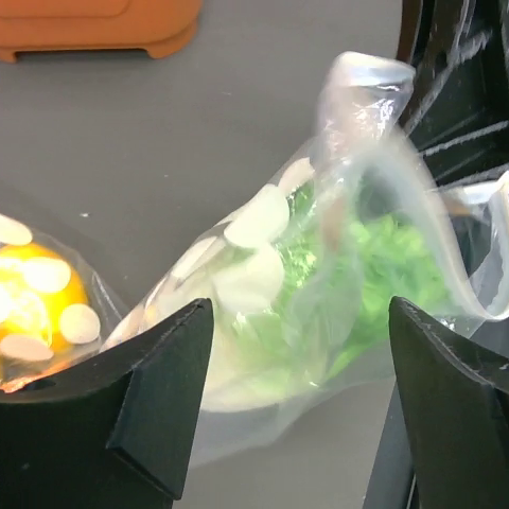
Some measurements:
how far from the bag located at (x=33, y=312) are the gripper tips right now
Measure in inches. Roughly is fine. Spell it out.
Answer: eight inches
